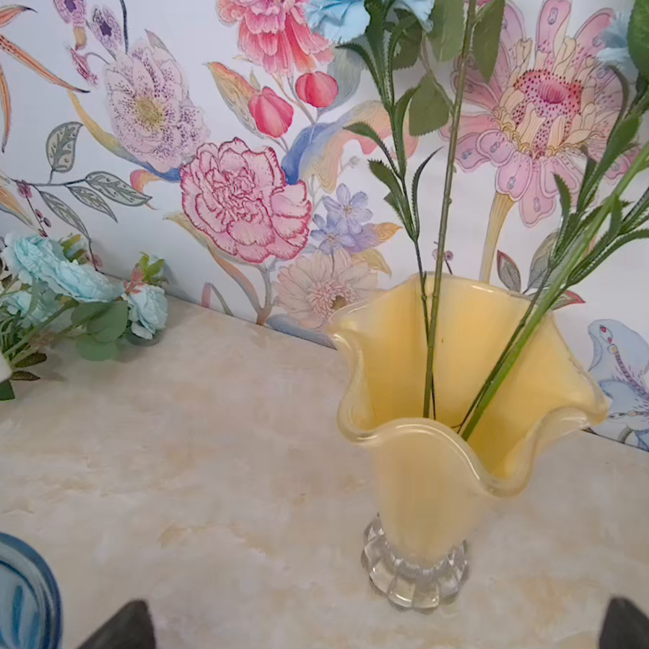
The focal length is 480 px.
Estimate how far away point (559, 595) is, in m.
0.405
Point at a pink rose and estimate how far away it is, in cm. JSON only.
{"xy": [240, 201], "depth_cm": 50.5}
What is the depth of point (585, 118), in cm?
35.7
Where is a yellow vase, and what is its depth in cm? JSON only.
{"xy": [442, 477], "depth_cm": 23.9}
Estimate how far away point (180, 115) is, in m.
0.469
